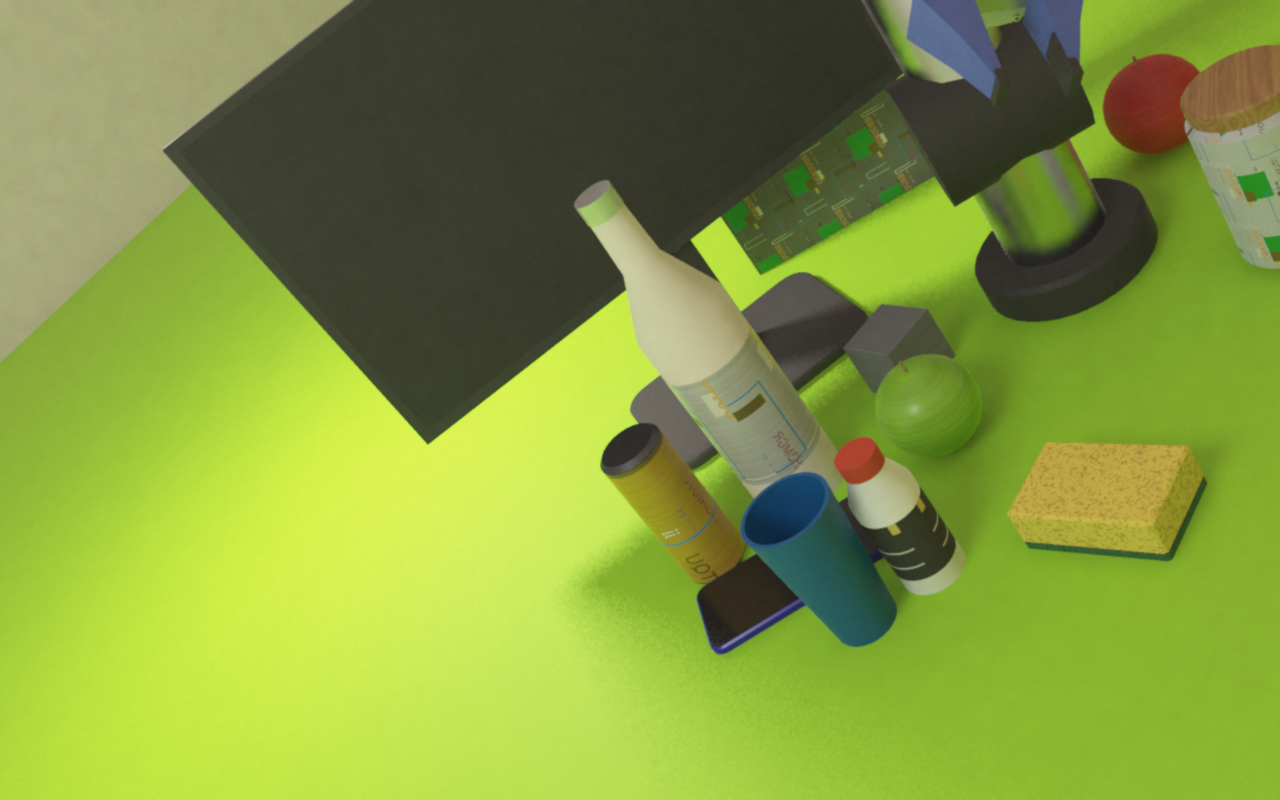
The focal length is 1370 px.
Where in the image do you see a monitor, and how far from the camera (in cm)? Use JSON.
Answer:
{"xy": [487, 161], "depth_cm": 112.1}

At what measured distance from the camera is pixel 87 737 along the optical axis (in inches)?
58.87

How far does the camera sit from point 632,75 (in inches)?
44.48

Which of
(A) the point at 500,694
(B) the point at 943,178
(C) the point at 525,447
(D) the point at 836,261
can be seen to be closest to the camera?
(B) the point at 943,178

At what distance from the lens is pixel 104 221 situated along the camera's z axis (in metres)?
3.406

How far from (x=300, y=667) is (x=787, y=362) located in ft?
1.847

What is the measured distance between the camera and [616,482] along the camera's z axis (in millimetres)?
1011

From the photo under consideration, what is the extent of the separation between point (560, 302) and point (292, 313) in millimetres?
1139

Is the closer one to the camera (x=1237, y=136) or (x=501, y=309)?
(x=1237, y=136)

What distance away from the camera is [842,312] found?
4.030 feet

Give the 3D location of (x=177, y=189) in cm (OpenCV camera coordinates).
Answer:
(-119.1, -54.2, 352.0)

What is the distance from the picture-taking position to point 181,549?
5.708 feet

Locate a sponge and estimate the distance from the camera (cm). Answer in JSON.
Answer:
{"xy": [1109, 499], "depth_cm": 84.0}

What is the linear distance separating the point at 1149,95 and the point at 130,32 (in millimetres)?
2965

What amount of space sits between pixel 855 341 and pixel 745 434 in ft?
0.474

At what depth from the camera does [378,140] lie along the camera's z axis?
1.089m

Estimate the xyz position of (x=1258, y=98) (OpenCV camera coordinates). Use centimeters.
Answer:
(39.7, -19.4, 87.8)

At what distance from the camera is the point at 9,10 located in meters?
3.255
